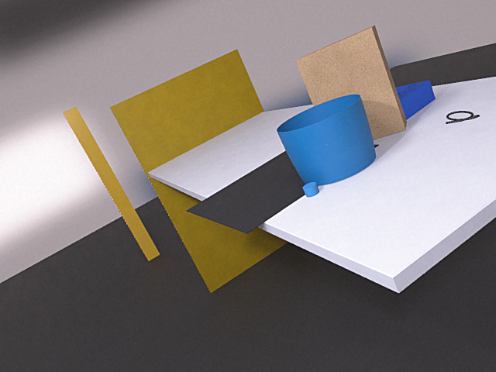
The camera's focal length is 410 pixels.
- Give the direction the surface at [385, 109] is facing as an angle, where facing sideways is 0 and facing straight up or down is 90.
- About 0°.
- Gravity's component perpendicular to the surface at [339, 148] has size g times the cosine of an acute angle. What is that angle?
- About 85°.
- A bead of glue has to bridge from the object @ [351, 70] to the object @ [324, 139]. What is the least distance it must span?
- About 0.035 m.
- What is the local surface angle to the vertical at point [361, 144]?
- About 6°.
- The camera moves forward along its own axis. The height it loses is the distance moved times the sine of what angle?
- About 16°.
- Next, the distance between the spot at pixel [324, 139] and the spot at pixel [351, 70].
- About 0.248 m.
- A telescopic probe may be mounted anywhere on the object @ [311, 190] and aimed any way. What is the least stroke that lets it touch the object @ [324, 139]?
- About 0.014 m.
